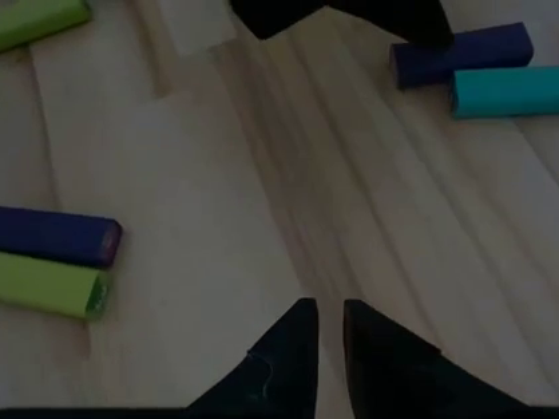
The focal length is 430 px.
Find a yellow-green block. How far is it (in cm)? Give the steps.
Location: (43, 285)
Endpoints: (29, 307), (37, 260)
Apparent size = √((37 − 29)² + (307 − 260)²) = 48 px
Actual size ≈ 2.4 cm
Distance = focal length × actual size / apparent size = 430 × 2.4 / 48 = 21.5 cm
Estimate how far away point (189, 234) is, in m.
0.23
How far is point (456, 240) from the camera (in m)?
0.22
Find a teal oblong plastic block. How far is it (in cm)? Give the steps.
Location: (528, 91)
Endpoints: (526, 67), (528, 114)
Apparent size = √((528 − 526)² + (114 − 67)²) = 47 px
Actual size ≈ 2.6 cm
Distance = focal length × actual size / apparent size = 430 × 2.6 / 47 = 23.8 cm
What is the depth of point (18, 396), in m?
0.21
